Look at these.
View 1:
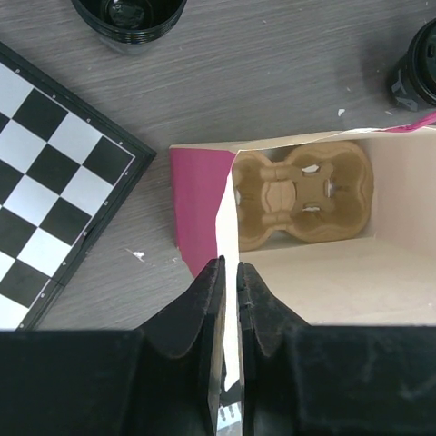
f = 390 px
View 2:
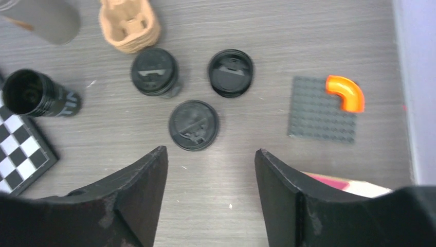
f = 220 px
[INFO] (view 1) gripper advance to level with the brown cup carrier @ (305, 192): 21.3 cm
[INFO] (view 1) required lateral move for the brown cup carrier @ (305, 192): Right
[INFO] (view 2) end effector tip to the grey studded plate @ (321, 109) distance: 37.6 cm
